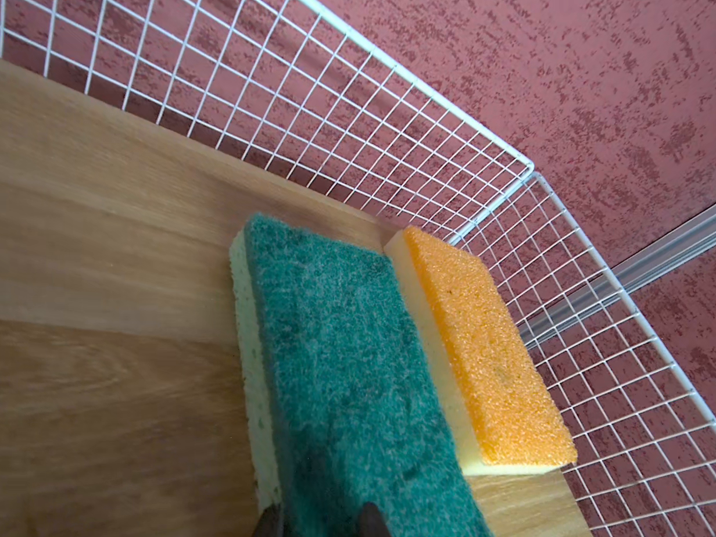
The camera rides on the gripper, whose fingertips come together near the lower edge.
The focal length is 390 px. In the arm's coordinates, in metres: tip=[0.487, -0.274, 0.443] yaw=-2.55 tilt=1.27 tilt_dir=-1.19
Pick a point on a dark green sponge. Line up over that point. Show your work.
Dark green sponge: pixel (361, 437)
Spot straight below the gripper: (317, 530)
Gap right in the picture ~ 0.011 m
Gap up in the picture ~ 0.022 m
Picture right, in the arm's axes = (cos(yaw), sin(yaw)) = (cos(-2.55), sin(-2.55)) = (-0.830, -0.558)
Picture up, in the arm's axes = (-sin(yaw), cos(yaw)) = (0.558, -0.830)
Move = gap right * picture right + gap up * picture up = 0.011 * (-0.830, -0.558) + 0.022 * (0.558, -0.830) = (0.003, -0.024) m
Target = tip + move = (0.487, -0.274) + (0.003, -0.024) = (0.490, -0.298) m
Distance to move = sqrt(0.003**2 + (-0.024)**2) = 0.024 m
Lined up already (within 0.02 m)? 0.024 >= 0.02, so no
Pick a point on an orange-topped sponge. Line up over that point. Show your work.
Orange-topped sponge: pixel (512, 437)
Spot straight below the gripper: (317, 530)
Gap right in the picture ~ 0.093 m
Gap up in the picture ~ 0.042 m
Picture right, in the arm's axes = (cos(yaw), sin(yaw)) = (cos(-2.55), sin(-2.55)) = (-0.830, -0.558)
Picture up, in the arm's axes = (-sin(yaw), cos(yaw)) = (0.558, -0.830)
Move = gap right * picture right + gap up * picture up = 0.093 * (-0.830, -0.558) + 0.042 * (0.558, -0.830) = (-0.054, -0.087) m
Target = tip + move = (0.487, -0.274) + (-0.054, -0.087) = (0.433, -0.361) m
Distance to move = sqrt((-0.054)**2 + (-0.087)**2) = 0.102 m
Lined up already (within 0.02 m)? 0.102 >= 0.02, so no
